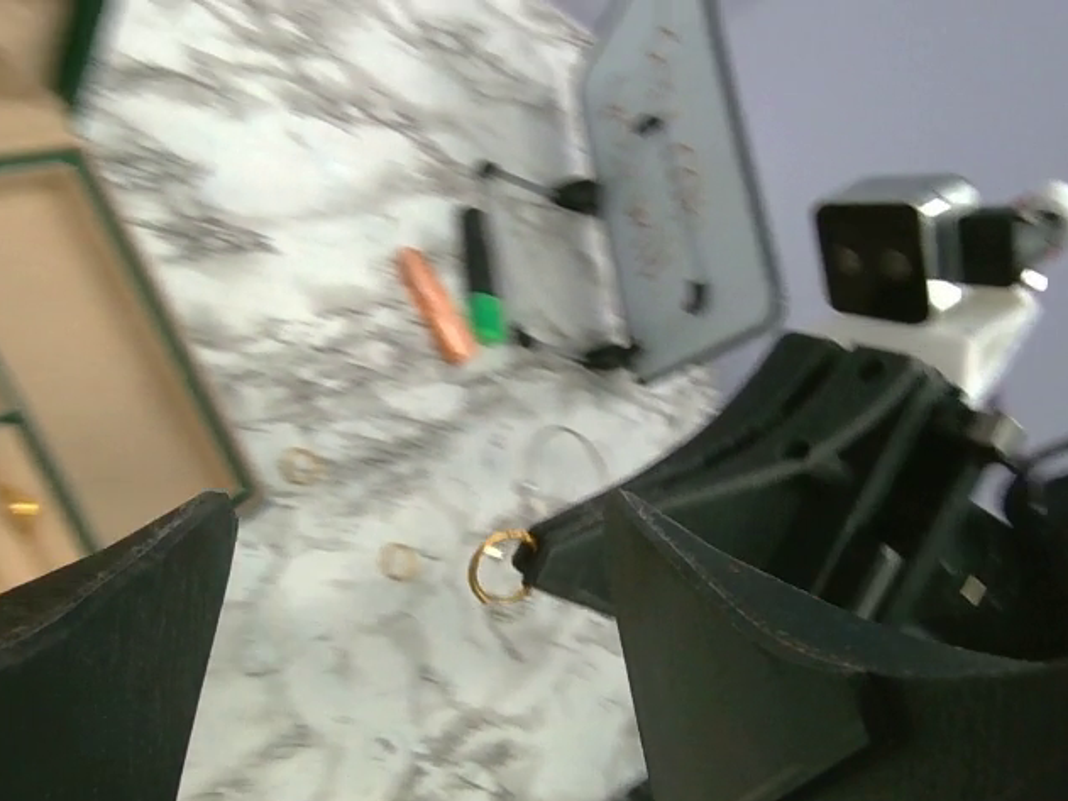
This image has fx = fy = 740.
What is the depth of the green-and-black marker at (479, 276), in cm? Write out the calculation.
True span: about 10.7 cm
Edge pixels: (465, 208), (494, 344)
Span in pixels = sqrt((494 - 465)^2 + (344 - 208)^2) = 139 px
Distance from the camera = focal length * true span / span in pixels = 740 * 10.7 / 139 = 57.0 cm
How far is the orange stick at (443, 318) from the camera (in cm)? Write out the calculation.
True span: about 8.5 cm
Edge pixels: (407, 248), (465, 360)
Span in pixels = sqrt((465 - 407)^2 + (360 - 248)^2) = 126 px
Distance from the camera = focal length * true span / span in pixels = 740 * 8.5 / 126 = 49.9 cm
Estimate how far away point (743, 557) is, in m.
0.209
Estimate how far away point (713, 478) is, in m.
0.204
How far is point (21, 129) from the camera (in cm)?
27.4
